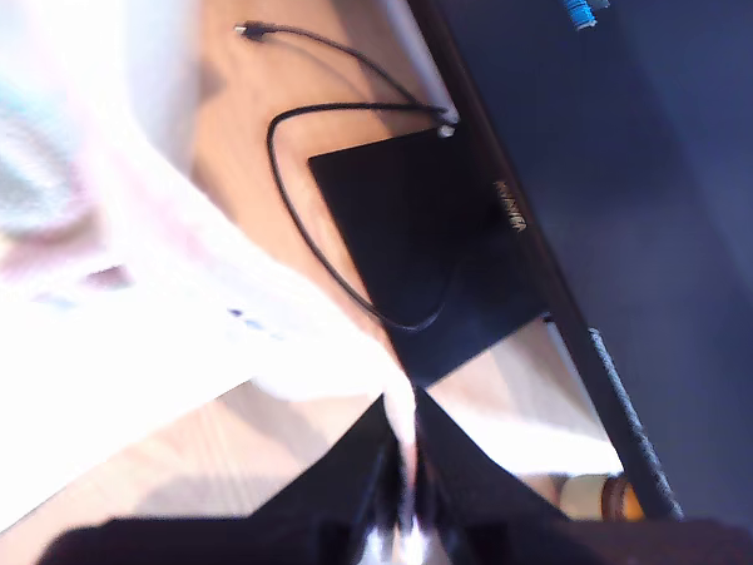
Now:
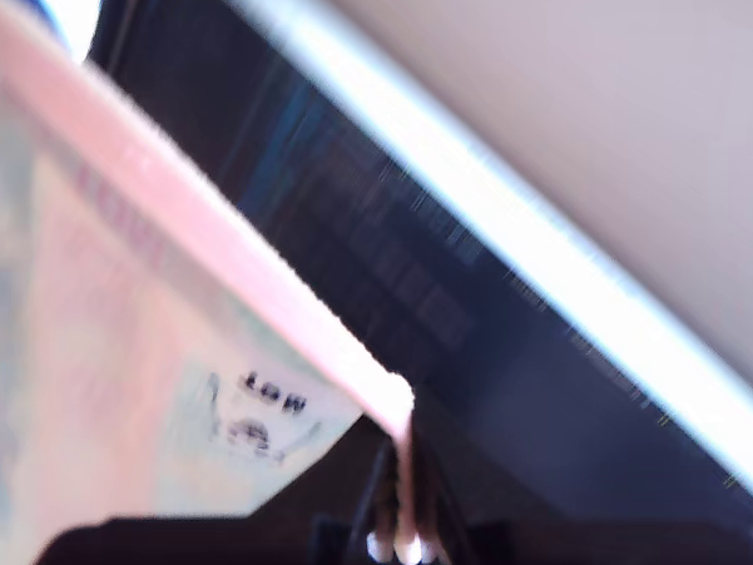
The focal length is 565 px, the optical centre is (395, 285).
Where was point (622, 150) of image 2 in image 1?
out of view
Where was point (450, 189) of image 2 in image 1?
out of view
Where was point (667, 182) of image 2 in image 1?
out of view
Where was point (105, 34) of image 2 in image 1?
out of view
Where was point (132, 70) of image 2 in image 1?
out of view
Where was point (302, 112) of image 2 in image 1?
out of view
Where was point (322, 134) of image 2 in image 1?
out of view
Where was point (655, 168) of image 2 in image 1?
out of view
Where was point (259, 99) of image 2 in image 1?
out of view
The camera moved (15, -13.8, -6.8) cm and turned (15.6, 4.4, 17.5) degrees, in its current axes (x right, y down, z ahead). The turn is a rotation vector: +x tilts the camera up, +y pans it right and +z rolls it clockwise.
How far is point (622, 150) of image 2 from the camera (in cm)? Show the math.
Match in image 1: out of view, so can't triangulate
Depth by eye ≈ 27.7 cm
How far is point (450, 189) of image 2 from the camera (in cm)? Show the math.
Match in image 1: out of view, so can't triangulate
Depth by eye ≈ 28.4 cm
